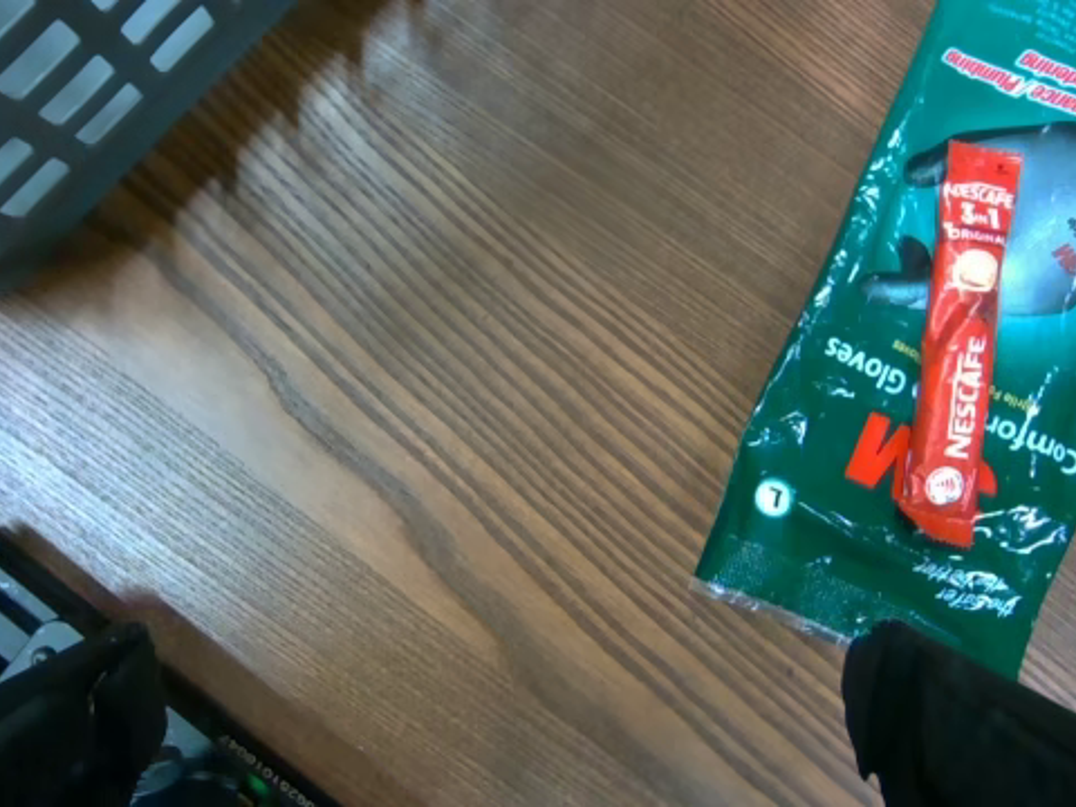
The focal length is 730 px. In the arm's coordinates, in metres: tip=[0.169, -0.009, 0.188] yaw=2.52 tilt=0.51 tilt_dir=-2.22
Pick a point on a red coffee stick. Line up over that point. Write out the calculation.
Red coffee stick: pixel (985, 169)
Spot straight below the gripper: (505, 513)
Offset right in the picture ≈ 0.189 m
Offset up in the picture ≈ 0.140 m
Picture right, in the arm's axes = (cos(yaw), sin(yaw)) = (cos(2.52), sin(2.52)) = (-0.813, 0.582)
Picture up, in the arm's axes = (-sin(yaw), cos(yaw)) = (-0.582, -0.813)
Move = offset right × picture right + offset up × picture up = 0.189 × (-0.813, 0.582) + 0.140 × (-0.582, -0.813) = (-0.235, -0.004) m
New position = tip + move = (0.169, -0.009) + (-0.235, -0.004) = (-0.066, -0.013) m
Distance to move = √((-0.235)² + (-0.004)²) = 0.235 m
Already lined up (within 0.02 m)? 0.235 ≥ 0.02, so no
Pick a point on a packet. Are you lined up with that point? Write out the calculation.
Packet: pixel (1068, 81)
Spot straight below the gripper: (505, 513)
Offset right in the picture ≈ 0.222 m
Offset up in the picture ≈ 0.175 m
Picture right, in the arm's axes = (cos(yaw), sin(yaw)) = (cos(2.52), sin(2.52)) = (-0.813, 0.582)
Picture up, in the arm's axes = (-sin(yaw), cos(yaw)) = (-0.582, -0.813)
Move = offset right × picture right + offset up × picture up = 0.222 × (-0.813, 0.582) + 0.175 × (-0.582, -0.813) = (-0.282, -0.013) m
New position = tip + move = (0.169, -0.009) + (-0.282, -0.013) = (-0.113, -0.022) m
Distance to move = √((-0.282)² + (-0.013)²) = 0.282 m
Lined up (within 0.02 m)? 0.282 ≥ 0.02, so no
